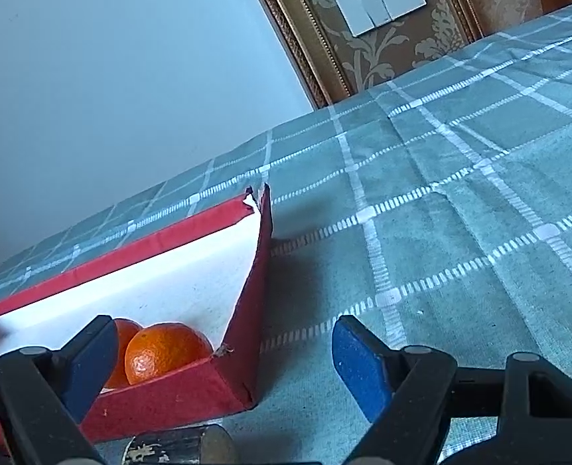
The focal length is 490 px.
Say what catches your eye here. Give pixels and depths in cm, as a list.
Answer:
- worktop (530, 229): 23.5 cm

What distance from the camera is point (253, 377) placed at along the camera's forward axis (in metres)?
0.228

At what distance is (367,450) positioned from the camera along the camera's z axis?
0.064 metres

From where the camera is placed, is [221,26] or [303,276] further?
[221,26]

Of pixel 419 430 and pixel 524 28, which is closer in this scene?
pixel 419 430

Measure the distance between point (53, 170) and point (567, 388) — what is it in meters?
0.983

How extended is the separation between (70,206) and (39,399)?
94.9 cm

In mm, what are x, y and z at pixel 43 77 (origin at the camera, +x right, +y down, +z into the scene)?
(-463, -299, 844)

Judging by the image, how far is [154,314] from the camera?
0.338m

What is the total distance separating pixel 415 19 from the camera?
891 mm

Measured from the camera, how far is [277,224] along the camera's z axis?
15.63 inches

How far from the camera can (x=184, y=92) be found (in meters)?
0.904

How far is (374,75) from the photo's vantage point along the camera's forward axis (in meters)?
0.905

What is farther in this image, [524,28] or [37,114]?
[37,114]

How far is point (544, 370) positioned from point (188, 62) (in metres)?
0.907

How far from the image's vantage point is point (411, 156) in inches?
15.50

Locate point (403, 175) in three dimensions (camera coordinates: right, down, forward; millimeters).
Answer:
(89, -43, 369)

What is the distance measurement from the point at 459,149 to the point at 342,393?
23.4cm
